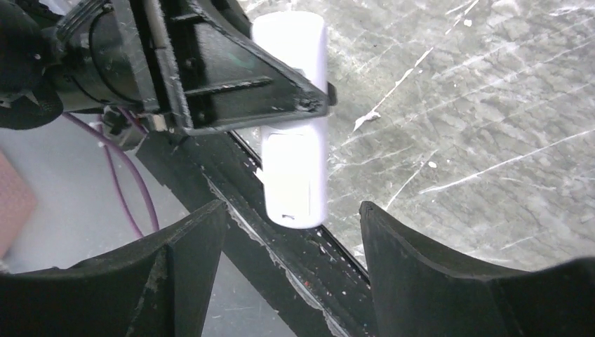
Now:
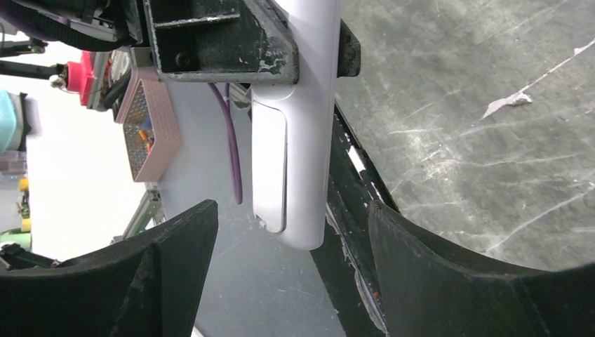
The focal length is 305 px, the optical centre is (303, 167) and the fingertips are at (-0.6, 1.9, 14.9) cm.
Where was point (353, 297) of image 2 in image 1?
[289, 292]
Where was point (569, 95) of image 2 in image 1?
[399, 111]
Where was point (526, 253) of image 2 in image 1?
[399, 214]
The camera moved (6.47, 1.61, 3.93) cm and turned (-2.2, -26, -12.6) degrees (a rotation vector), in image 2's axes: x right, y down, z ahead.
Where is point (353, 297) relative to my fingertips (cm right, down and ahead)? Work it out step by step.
Match in image 1: (289, 292)
Lens distortion: small
With the camera's turn undone = (289, 292) rotated by (2.2, 26, 12.6) degrees = (404, 296)
Parallax in x = 404 - 353 = 51 px
Pixels from centre = 404 - 303 = 101 px
Depth = (focal length * move right - pixels from centre * move ahead) / parallax = (305 * 6.47 - 101 * 3.93) / 51 = (1973.35 - 396.93) / 51 = 1576.42 / 51 = 30.9 cm
Right of the camera ≈ 5.2 cm
Down from the camera ≈ 13.2 cm
Offset = (right, down, depth) - fingertips = (5.2, 13.2, 30.9) - (-0.6, 1.9, 14.9) = (5.8, 11.3, 16.0) cm
Between the fingers? no
